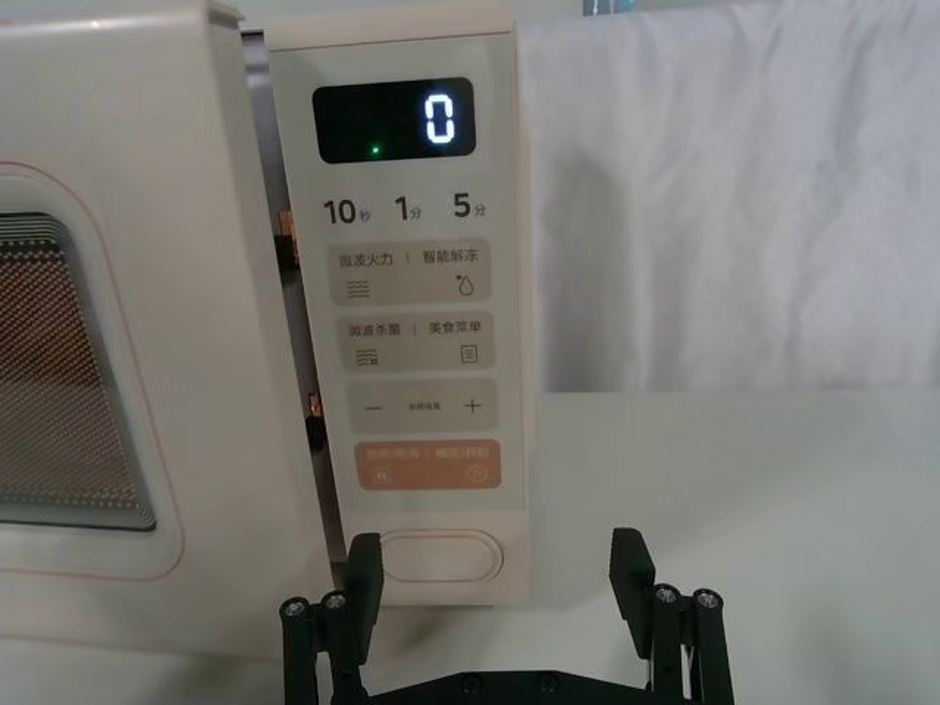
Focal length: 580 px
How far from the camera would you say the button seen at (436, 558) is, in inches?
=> Close to 9.9in.
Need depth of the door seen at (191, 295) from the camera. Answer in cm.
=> 16.2cm from the camera.
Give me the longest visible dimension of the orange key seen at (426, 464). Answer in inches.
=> About 2.3in, I think.
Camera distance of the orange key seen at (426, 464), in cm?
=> That's 23.5cm.
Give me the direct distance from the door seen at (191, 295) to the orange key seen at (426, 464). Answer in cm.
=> It comes to 11.3cm.
